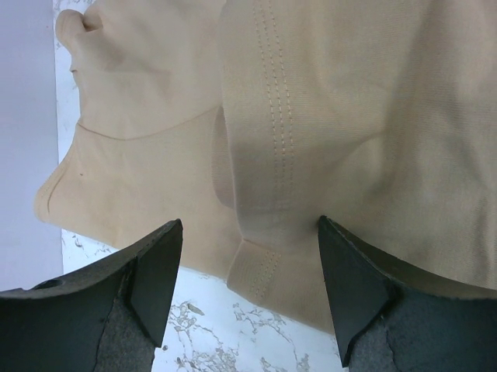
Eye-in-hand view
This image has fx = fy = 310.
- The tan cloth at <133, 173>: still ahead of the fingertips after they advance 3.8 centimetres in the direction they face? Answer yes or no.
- Yes.
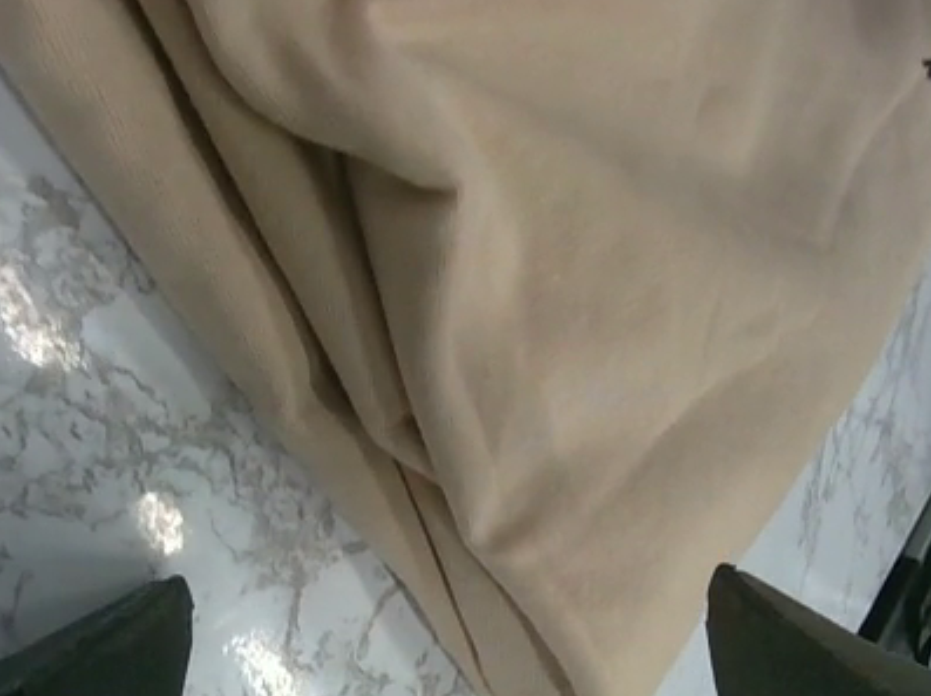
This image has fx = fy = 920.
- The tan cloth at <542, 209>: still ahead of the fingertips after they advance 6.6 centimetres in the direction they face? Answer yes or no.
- No.
